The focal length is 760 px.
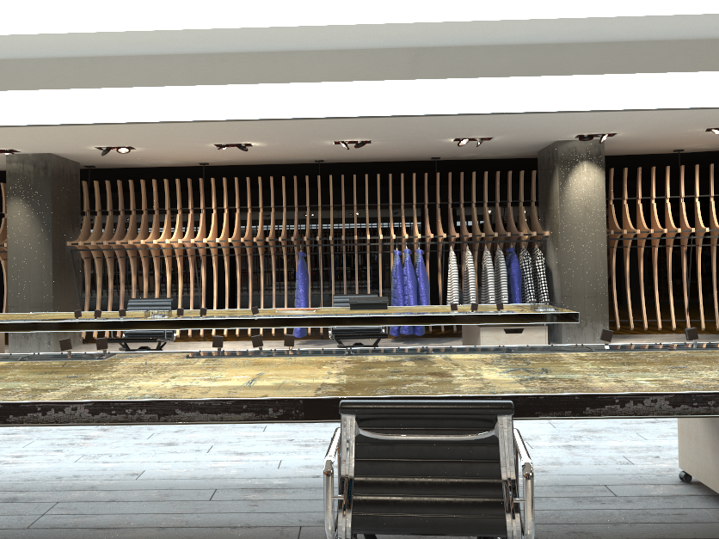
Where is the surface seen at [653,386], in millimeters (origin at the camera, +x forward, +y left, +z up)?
(2941, -1108, -441)

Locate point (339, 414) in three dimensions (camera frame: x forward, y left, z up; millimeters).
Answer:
(2762, 74, -523)

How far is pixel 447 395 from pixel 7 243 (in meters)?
9.24

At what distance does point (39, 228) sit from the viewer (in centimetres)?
1041

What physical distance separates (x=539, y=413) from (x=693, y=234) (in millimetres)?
17530

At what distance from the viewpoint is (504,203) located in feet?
60.9

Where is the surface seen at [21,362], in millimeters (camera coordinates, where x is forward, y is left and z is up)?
(3903, 1752, -481)

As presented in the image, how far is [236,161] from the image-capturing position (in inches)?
464

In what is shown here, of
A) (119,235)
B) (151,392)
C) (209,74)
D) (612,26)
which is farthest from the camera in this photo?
(119,235)

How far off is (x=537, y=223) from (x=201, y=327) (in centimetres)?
653

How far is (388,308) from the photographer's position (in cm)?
737

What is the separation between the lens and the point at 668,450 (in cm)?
491

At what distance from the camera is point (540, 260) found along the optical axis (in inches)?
424

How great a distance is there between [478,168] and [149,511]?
39.3ft

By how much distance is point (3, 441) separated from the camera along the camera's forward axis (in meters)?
5.33

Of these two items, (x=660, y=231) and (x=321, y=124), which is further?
(x=660, y=231)

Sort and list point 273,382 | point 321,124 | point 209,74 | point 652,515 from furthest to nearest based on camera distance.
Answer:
point 321,124 > point 209,74 > point 652,515 > point 273,382

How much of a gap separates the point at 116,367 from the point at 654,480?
292 cm

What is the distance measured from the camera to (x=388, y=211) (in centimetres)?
1856

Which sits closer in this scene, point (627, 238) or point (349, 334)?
point (349, 334)

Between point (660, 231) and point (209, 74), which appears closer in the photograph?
point (209, 74)

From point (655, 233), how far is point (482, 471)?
1023 cm

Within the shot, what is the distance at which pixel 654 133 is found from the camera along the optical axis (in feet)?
33.0
